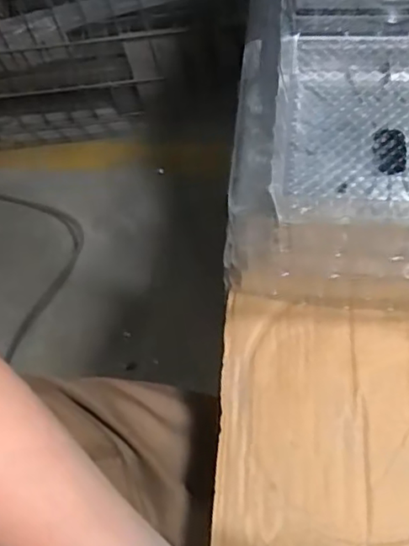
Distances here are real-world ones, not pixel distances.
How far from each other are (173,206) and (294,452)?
887mm

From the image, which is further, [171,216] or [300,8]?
[171,216]

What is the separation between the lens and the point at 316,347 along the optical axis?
0.41 meters

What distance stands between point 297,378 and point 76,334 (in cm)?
87.0

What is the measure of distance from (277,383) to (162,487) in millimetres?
123

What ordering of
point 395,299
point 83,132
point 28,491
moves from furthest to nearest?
1. point 83,132
2. point 395,299
3. point 28,491

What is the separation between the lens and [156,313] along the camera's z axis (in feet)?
3.93

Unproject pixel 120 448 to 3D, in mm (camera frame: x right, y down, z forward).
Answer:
(-61, 129, 461)

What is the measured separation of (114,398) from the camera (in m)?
0.49

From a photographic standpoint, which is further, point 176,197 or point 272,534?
point 176,197

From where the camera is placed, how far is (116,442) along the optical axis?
463 millimetres

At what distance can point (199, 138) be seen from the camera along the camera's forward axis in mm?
1266

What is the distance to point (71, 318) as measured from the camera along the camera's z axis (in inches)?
48.32

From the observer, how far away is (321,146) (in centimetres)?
38.2

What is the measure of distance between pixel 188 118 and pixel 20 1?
38.4 centimetres

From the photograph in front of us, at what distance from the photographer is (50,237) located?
1.32 meters

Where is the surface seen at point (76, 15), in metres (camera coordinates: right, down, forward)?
(-0.228, -0.457, 1.041)

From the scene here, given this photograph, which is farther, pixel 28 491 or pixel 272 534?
pixel 272 534

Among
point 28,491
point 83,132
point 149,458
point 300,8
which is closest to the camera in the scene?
point 28,491

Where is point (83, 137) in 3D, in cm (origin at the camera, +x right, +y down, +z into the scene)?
(-26.6, -30.1, 131.9)

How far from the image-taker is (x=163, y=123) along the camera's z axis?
4.105 feet

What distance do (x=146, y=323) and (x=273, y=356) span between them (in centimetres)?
80.3
